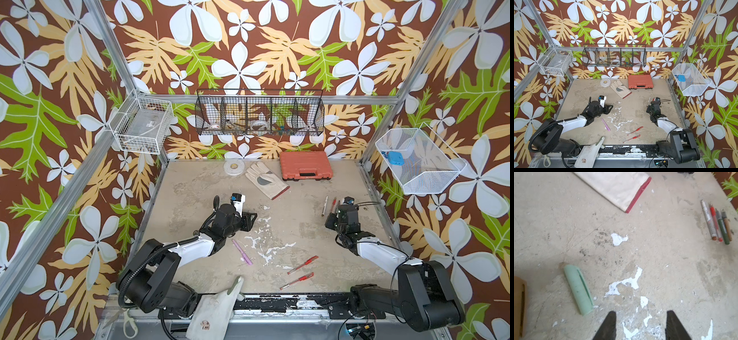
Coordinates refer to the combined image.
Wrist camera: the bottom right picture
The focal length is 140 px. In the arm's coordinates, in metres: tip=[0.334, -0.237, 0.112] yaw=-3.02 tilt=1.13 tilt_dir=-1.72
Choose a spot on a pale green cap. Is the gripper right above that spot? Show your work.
Pale green cap: at (578, 289)
Where the gripper would land: (600, 328)
Error right in the picture ≈ -0.033 m
Error up in the picture ≈ 0.034 m
Picture right, in the arm's axes = (cos(yaw), sin(yaw)) = (cos(-3.02), sin(-3.02)) = (-0.993, -0.121)
Picture up, in the arm's axes = (-sin(yaw), cos(yaw)) = (0.121, -0.993)
Move = error right × picture right + error up × picture up = -0.033 × (-0.993, -0.121) + 0.034 × (0.121, -0.993) = (0.037, -0.030) m
Goal = tip + move = (0.334, -0.237) + (0.037, -0.030) = (0.371, -0.267) m
Length of the move = √(0.037² + (-0.030)²) = 0.048 m
Lined up (within 0.02 m)? 0.048 ≥ 0.02, so no
